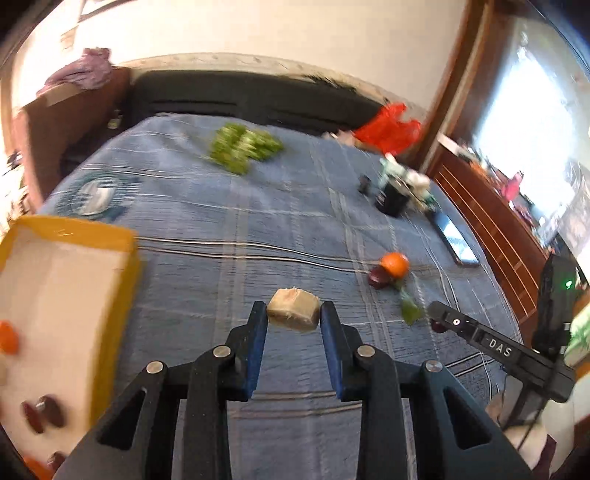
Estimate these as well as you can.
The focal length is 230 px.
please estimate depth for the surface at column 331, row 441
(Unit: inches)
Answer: 5.1 inches.
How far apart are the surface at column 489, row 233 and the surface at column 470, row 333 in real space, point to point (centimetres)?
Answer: 94.7 centimetres.
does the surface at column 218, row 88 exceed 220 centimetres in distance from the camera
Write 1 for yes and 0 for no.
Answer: 0
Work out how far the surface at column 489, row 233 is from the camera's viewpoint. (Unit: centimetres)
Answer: 72.4 centimetres.
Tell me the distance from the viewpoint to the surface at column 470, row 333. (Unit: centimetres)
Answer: 12.8 centimetres.
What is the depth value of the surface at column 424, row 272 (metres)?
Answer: 0.289 metres.
